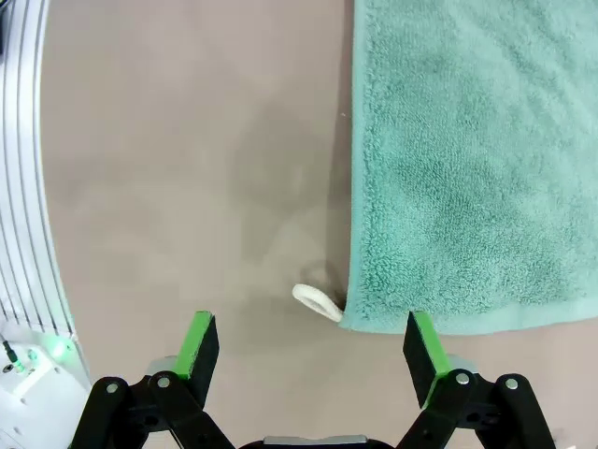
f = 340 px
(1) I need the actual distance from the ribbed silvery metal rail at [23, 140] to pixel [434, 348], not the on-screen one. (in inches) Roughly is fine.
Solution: Approx. 17 inches.
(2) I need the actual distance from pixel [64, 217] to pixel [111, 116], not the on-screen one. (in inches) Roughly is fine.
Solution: Approx. 3 inches.
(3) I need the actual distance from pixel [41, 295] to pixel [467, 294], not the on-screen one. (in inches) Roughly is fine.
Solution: Approx. 19 inches.
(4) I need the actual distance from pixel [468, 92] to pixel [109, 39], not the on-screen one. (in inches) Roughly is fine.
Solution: Approx. 7 inches.
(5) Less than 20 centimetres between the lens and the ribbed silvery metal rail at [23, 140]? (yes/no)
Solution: No.
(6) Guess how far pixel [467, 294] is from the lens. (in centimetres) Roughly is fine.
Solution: Approx. 17 centimetres.
